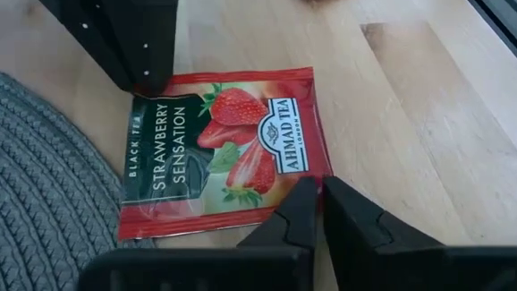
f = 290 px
(1) What does the logo @ (281, 137) measure across? Answer in centimetres. Just the number.
Solution: 1.6
(2) depth of the logo @ (281, 137)
Answer in centimetres. Just the number.
Solution: 10.2
